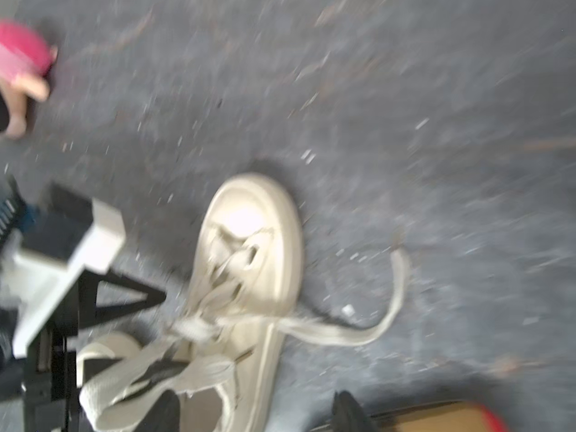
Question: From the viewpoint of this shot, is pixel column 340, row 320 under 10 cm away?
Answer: no

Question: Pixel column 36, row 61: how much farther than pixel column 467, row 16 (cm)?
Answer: 13.1 cm

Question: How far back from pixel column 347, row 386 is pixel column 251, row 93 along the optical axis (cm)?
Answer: 9.3 cm

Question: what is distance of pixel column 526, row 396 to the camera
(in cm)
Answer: 24.3 cm

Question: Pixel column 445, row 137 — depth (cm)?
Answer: 29.9 cm

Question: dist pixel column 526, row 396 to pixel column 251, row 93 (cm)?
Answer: 36.5 cm

